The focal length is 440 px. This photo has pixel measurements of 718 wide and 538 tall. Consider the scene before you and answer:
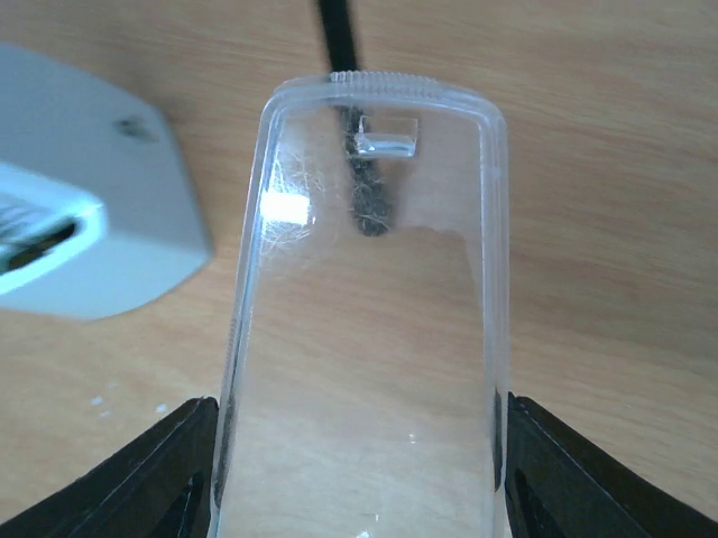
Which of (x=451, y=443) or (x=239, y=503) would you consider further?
(x=239, y=503)

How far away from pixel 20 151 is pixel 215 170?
0.095 metres

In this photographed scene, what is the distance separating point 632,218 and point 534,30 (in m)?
0.098

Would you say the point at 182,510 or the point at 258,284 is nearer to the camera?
the point at 182,510

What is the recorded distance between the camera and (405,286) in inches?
8.23

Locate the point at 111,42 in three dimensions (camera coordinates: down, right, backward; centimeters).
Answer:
(-13.8, -15.1, -26.9)

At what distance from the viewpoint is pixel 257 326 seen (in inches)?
8.87

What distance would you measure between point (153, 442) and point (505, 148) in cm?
18.5

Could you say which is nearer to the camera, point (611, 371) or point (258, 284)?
point (611, 371)

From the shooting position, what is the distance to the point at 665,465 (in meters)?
0.176

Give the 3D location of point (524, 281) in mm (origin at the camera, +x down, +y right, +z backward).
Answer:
(7, 75, -196)

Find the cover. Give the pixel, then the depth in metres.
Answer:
(370,304), 0.212 metres

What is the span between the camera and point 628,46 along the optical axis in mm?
194

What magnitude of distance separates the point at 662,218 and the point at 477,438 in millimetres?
123

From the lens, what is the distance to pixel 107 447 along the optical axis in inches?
9.56

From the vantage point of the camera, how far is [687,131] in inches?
7.29

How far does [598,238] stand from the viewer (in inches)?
7.49

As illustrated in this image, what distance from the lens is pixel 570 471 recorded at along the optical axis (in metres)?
0.065
